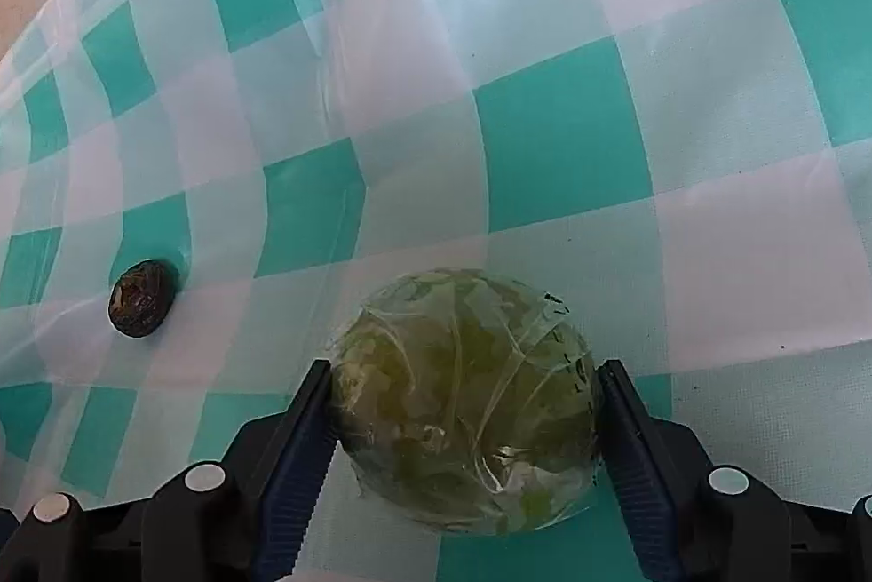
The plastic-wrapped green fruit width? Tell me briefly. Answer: It measures about 4.9 cm.
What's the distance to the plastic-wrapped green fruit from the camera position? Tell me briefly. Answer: That's 9.6 cm.
